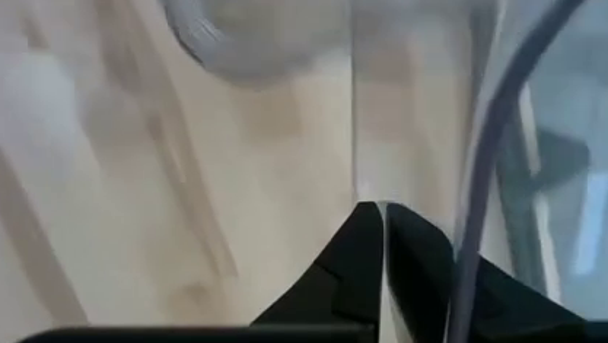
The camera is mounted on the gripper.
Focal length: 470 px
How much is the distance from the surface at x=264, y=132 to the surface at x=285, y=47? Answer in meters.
0.059 m
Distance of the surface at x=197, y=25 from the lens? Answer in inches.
12.0 in
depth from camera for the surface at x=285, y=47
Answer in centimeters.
32.0 cm
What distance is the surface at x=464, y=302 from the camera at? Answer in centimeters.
6.2 cm
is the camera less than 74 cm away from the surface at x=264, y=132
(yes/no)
yes
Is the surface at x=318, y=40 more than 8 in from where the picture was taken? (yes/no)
yes
